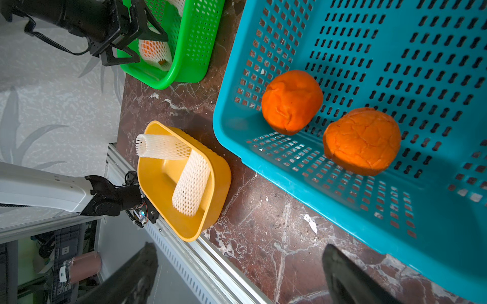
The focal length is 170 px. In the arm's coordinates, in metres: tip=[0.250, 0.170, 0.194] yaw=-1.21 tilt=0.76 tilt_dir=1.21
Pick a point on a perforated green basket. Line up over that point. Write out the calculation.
Perforated green basket: at (191, 31)
Going straight down, the gripper lands at: (314, 192)
Error right in the image: about -0.177 m
Error up in the image: about 0.244 m
Image right, in the arm's axes = (cos(yaw), sin(yaw)) = (cos(-1.21), sin(-1.21)) = (0.353, -0.936)
Image up, in the arm's axes = (-sin(yaw), cos(yaw)) = (0.936, 0.353)
Move = error right * image right + error up * image up = -0.177 * (0.353, -0.936) + 0.244 * (0.936, 0.353) = (0.166, 0.252) m
Target = tip + move = (0.250, 0.170) + (0.166, 0.252) = (0.416, 0.422) m
Distance to move = sqrt(0.166^2 + 0.252^2) = 0.302 m
Already lined up (within 0.02 m)? 0.302 >= 0.02, so no
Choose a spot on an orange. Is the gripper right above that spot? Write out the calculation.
Orange: at (293, 95)
Going straight down, the gripper lands at: (314, 192)
Error right in the image: about -0.007 m
Error up in the image: about 0.112 m
Image right, in the arm's axes = (cos(yaw), sin(yaw)) = (cos(-1.21), sin(-1.21)) = (0.353, -0.936)
Image up, in the arm's axes = (-sin(yaw), cos(yaw)) = (0.936, 0.353)
Move = error right * image right + error up * image up = -0.007 * (0.353, -0.936) + 0.112 * (0.936, 0.353) = (0.102, 0.046) m
Target = tip + move = (0.250, 0.170) + (0.102, 0.046) = (0.352, 0.216) m
Distance to move = sqrt(0.102^2 + 0.046^2) = 0.112 m
Lined up (within 0.02 m)? 0.112 >= 0.02, so no
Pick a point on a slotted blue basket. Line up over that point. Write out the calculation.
Slotted blue basket: at (393, 56)
Going straight down, the gripper lands at: (314, 192)
Error right in the image: about 0.084 m
Error up in the image: about 0.154 m
Image right, in the arm's axes = (cos(yaw), sin(yaw)) = (cos(-1.21), sin(-1.21)) = (0.353, -0.936)
Image up, in the arm's axes = (-sin(yaw), cos(yaw)) = (0.936, 0.353)
Move = error right * image right + error up * image up = 0.084 * (0.353, -0.936) + 0.154 * (0.936, 0.353) = (0.174, -0.024) m
Target = tip + move = (0.250, 0.170) + (0.174, -0.024) = (0.424, 0.146) m
Distance to move = sqrt(0.174^2 + (-0.024)^2) = 0.176 m
Already lined up (within 0.02 m)? 0.176 >= 0.02, so no
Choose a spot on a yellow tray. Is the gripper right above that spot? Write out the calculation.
Yellow tray: at (159, 172)
Going straight down, the gripper lands at: (314, 192)
Error right in the image: about -0.377 m
Error up in the image: about 0.004 m
Image right, in the arm's axes = (cos(yaw), sin(yaw)) = (cos(-1.21), sin(-1.21)) = (0.353, -0.936)
Image up, in the arm's axes = (-sin(yaw), cos(yaw)) = (0.936, 0.353)
Move = error right * image right + error up * image up = -0.377 * (0.353, -0.936) + 0.004 * (0.936, 0.353) = (-0.129, 0.354) m
Target = tip + move = (0.250, 0.170) + (-0.129, 0.354) = (0.121, 0.524) m
Distance to move = sqrt((-0.129)^2 + 0.354^2) = 0.377 m
Lined up (within 0.02 m)? 0.377 >= 0.02, so no
